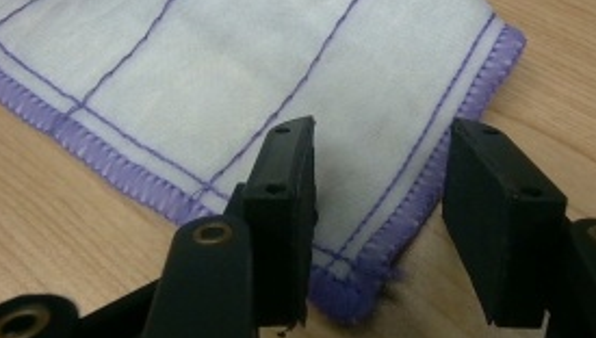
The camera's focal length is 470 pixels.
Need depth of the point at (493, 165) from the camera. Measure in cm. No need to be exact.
Roughly 7 centimeters from the viewpoint.
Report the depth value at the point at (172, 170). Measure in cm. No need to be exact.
I'd estimate 12 centimeters.
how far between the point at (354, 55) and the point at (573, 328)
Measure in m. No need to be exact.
~0.08 meters
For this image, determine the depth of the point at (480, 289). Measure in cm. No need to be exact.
The depth is 8 centimeters.
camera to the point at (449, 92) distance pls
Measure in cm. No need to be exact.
Approximately 11 centimeters.
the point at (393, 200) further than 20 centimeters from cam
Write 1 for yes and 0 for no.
0
